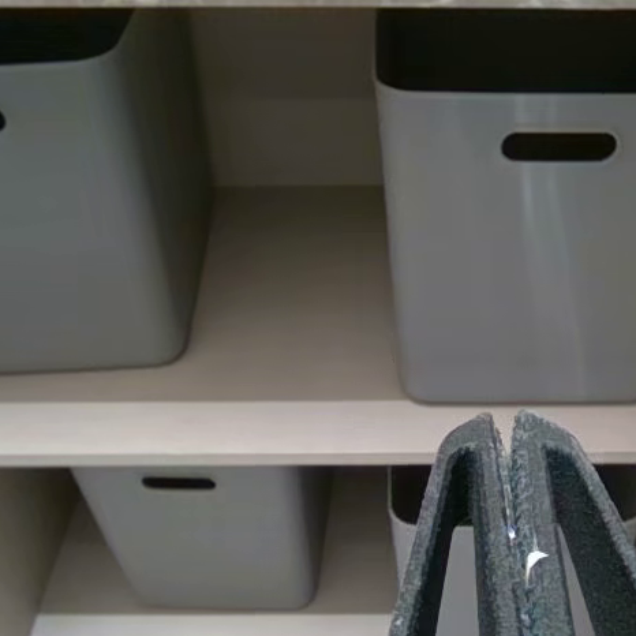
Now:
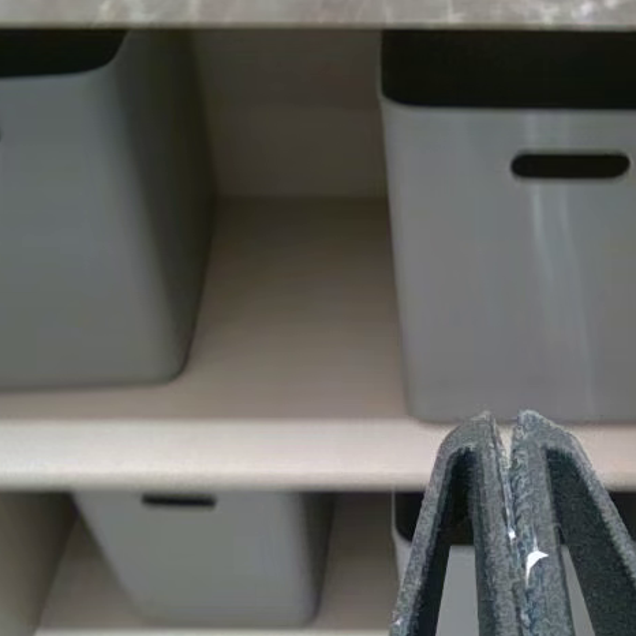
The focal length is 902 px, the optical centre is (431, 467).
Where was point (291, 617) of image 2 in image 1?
[289, 599]
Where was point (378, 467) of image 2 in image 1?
[375, 447]
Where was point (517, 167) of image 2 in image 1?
[508, 148]
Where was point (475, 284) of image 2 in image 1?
[468, 264]
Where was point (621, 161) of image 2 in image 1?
[608, 142]
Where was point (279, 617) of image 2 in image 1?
[277, 599]
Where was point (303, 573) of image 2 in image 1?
[301, 555]
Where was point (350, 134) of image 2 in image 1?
[344, 124]
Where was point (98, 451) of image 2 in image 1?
[101, 431]
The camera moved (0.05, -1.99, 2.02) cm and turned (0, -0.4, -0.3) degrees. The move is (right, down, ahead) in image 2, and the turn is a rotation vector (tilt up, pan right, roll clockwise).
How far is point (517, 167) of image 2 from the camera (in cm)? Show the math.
In image 1: (508, 148)
Lens distortion: small
Corrected for the turn = (508, 148) rotated by (0, 0.4, 0.3) degrees = (516, 148)
Shift in y = 148 - 167 = -19 px
Pixels from centre = 148 - 467 = -319 px
Depth = (focal length * move down - pixels from centre * move ahead) / shift = (902 * (-1.99) - (-319) * 2.02) / (-19) = (-1794.98 - (-644.38)) / (-19) = -1150.6 / (-19) = 60.6 cm
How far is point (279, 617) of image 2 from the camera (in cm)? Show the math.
In image 1: (277, 599)
Lens distortion: small
Corrected for the turn = (277, 599) rotated by (0, 0.4, 0.3) degrees = (283, 598)
Shift in y = 598 - 617 = -19 px
Pixels from centre = 598 - 467 = 131 px
Depth = (focal length * move down - pixels from centre * move ahead) / shift = (902 * (-1.99) - 131 * 2.02) / (-19) = (-1794.98 - 264.62) / (-19) = -2059.6 / (-19) = 108.4 cm
